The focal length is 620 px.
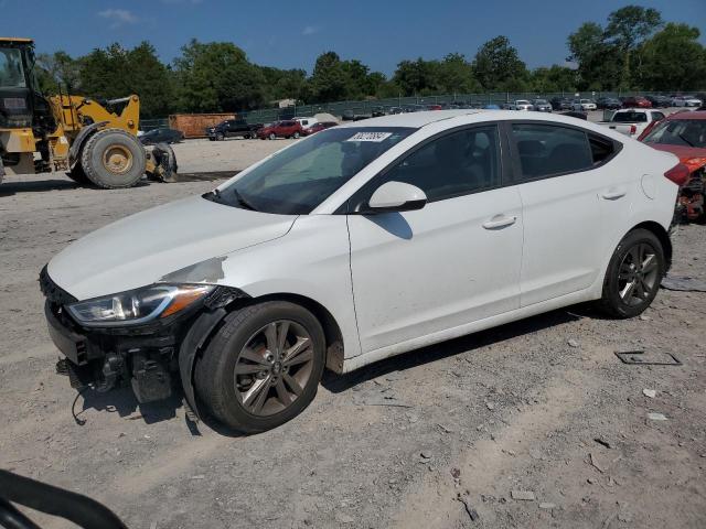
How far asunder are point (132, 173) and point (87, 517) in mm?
14627

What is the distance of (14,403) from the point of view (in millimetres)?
3781

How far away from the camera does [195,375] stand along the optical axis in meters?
3.13

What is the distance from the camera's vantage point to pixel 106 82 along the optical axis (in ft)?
239

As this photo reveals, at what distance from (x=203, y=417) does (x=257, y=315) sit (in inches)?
25.2

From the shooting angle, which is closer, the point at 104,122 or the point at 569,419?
the point at 569,419

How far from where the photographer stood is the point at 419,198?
3.40 meters

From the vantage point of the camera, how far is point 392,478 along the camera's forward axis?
116 inches

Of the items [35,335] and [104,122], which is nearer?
[35,335]

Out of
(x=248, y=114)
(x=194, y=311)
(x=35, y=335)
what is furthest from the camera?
(x=248, y=114)

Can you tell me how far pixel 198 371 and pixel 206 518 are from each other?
720 millimetres

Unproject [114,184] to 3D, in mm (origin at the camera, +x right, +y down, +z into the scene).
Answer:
(-5722, -1916, 14797)

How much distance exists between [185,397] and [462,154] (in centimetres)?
227

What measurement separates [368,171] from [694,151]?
268 inches

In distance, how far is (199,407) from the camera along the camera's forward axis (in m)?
3.24

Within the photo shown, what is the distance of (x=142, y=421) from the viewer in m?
3.54

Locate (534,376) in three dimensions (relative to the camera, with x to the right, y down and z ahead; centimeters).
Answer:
(117, 72, 399)

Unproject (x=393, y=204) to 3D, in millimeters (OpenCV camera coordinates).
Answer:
(223, -334, 3428)

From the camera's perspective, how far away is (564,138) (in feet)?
14.8

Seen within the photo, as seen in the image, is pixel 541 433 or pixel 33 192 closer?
pixel 541 433

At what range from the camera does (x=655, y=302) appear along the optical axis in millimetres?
5344

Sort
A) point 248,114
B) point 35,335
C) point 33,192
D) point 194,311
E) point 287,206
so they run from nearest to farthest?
point 194,311 < point 287,206 < point 35,335 < point 33,192 < point 248,114

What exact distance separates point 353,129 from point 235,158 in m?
23.2
